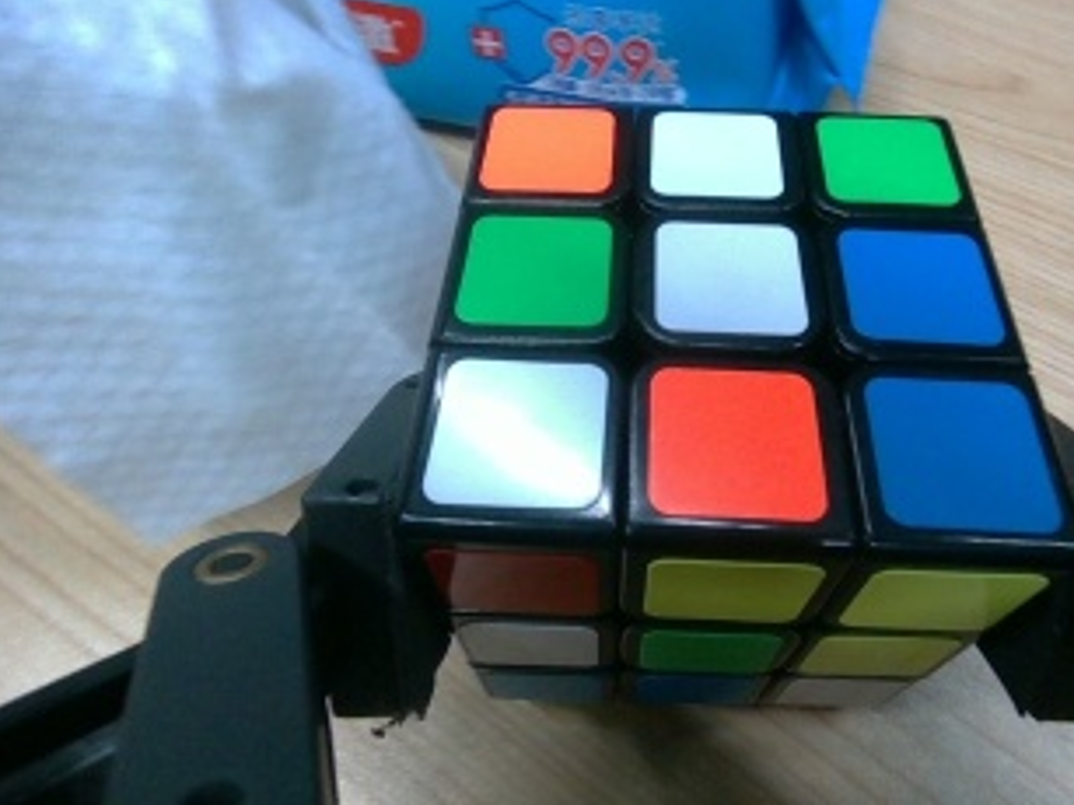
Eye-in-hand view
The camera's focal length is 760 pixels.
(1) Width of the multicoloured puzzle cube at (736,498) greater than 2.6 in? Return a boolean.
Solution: false
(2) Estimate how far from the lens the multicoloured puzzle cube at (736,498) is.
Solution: Close to 5.5 cm.
